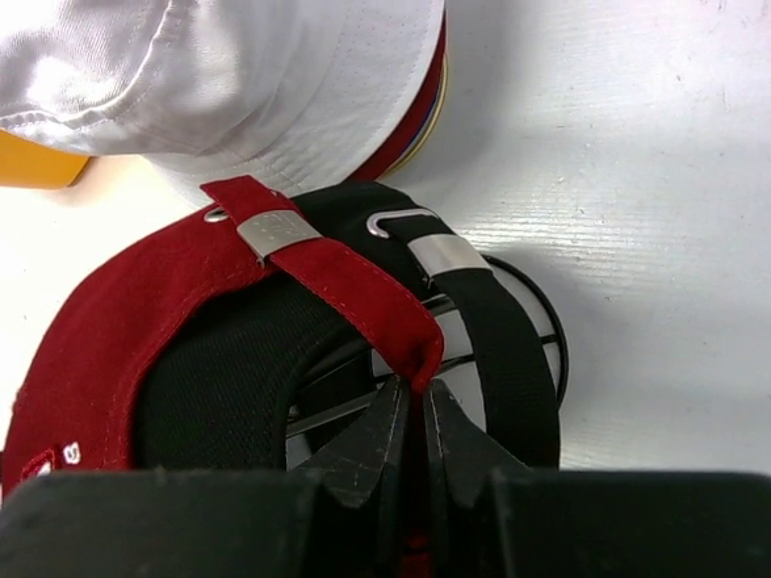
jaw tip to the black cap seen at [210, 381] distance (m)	0.05
